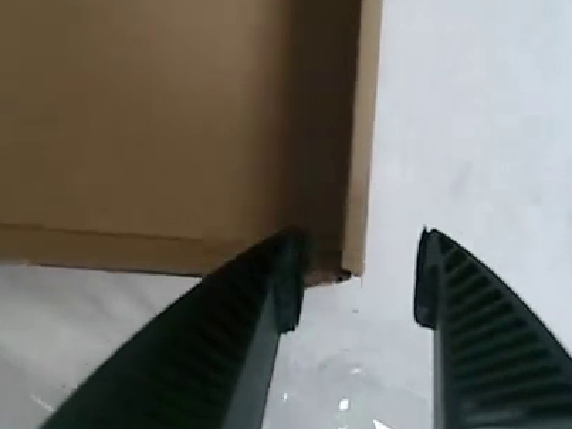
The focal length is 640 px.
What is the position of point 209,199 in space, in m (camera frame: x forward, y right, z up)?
(0.212, -0.025, 0.005)

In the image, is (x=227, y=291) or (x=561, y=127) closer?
(x=227, y=291)

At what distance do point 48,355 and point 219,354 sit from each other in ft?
0.429

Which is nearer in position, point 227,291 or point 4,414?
point 227,291

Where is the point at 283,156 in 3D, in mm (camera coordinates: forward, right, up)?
(209, -1, 19)

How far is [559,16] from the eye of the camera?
0.201 m

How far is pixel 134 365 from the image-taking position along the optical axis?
0.099 meters

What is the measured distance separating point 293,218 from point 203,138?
3.9cm

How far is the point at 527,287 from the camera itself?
0.199 meters

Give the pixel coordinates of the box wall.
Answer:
(365, 56)

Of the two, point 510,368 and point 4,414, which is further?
point 4,414

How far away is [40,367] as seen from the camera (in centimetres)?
21.5

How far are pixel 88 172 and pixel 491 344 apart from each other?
0.155 metres

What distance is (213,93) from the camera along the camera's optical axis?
0.212m

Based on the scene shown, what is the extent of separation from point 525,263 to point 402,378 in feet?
0.176

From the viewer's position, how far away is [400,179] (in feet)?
0.672

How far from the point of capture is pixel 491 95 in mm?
203

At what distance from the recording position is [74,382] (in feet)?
0.697
